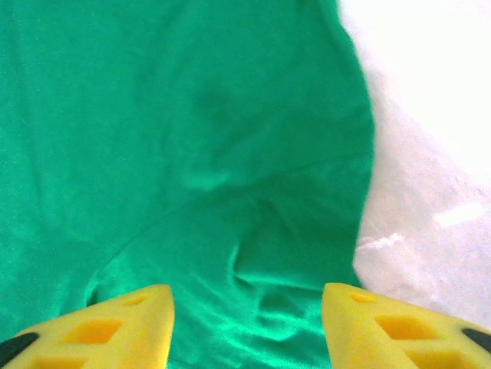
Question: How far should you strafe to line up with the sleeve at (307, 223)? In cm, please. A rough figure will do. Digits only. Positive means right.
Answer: 3

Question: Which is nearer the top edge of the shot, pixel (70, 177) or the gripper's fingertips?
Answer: pixel (70, 177)

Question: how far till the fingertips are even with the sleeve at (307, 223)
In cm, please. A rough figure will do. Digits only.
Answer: 4

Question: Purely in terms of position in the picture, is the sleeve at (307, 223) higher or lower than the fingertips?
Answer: higher

